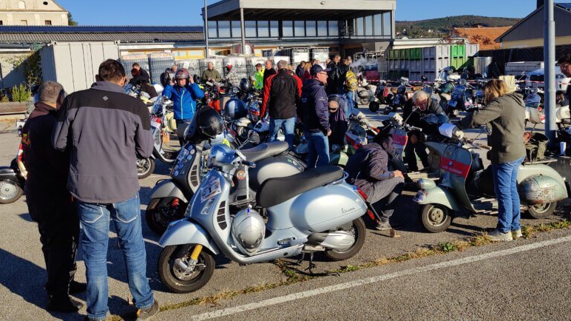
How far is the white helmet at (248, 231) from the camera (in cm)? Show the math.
Edges: (248, 207), (248, 254)
True size ~ 38.3 cm
Size in the image = 254 - 207 = 47 px
Focal length ~ 550 px
Distance from the camera = focal length * true size / size in the image = 550 * 38.3 / 47 = 448.2 cm
